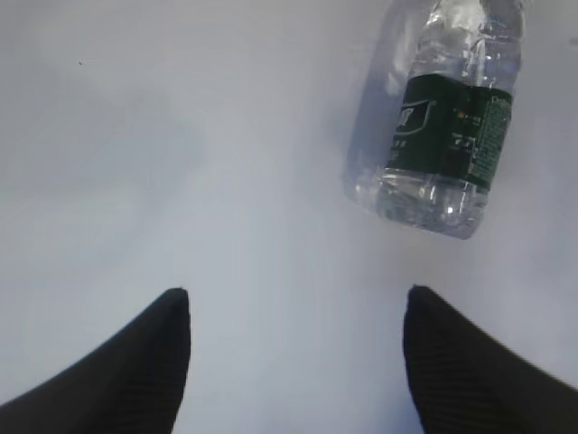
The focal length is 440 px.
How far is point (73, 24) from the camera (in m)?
0.29
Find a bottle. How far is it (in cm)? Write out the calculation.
Location: (436, 175)
Edges: (405, 95), (507, 124)
Size in pixels = √((507 − 405)² + (124 − 95)²) = 106 px
Physical size ≈ 5.7 cm
Depth = focal length × physical size ÷ size in pixels = 440 × 5.7 ÷ 106 = 23.7 cm
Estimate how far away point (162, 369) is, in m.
0.10
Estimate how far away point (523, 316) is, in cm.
29.5
